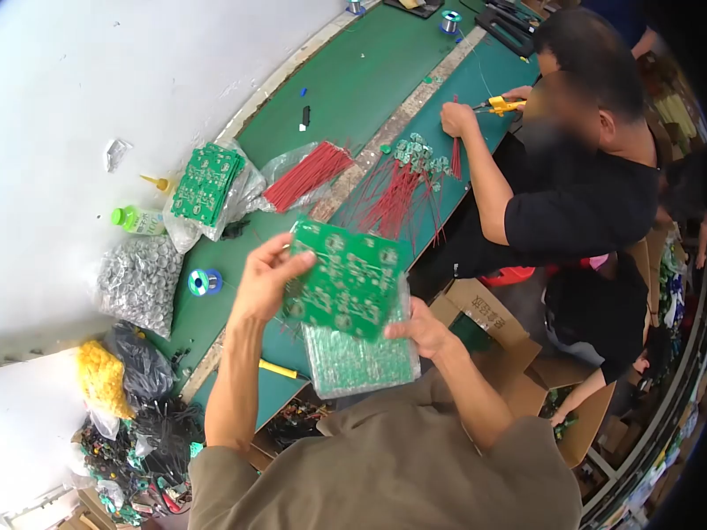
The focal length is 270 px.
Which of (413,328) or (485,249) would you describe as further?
(485,249)

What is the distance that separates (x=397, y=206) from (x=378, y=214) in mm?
45

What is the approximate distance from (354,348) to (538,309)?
132.1 centimetres

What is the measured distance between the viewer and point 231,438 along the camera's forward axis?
0.956 feet

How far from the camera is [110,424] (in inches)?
21.38

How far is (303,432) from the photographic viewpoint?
1.086m

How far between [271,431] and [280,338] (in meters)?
0.811

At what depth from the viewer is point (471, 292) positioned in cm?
108.9

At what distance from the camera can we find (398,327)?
348mm

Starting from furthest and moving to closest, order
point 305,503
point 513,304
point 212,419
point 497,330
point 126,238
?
point 513,304 → point 497,330 → point 126,238 → point 212,419 → point 305,503

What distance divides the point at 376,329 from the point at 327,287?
0.306 ft

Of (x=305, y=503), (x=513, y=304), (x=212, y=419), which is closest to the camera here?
(x=305, y=503)

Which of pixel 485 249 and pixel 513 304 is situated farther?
pixel 513 304

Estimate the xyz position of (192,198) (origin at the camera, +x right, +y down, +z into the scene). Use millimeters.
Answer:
(-352, -151, 511)

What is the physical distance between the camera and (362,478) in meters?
0.226

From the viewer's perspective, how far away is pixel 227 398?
30.5cm

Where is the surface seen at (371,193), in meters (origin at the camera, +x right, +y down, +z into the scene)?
(0.042, -0.157, 0.580)

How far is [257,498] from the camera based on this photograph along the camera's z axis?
0.195 metres

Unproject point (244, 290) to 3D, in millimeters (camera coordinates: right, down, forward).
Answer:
(-130, 31, 306)

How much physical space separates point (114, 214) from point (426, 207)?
71.3 centimetres

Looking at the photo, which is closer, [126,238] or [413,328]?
[413,328]

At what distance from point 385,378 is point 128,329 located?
30.46 inches

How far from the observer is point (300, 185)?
58.0cm
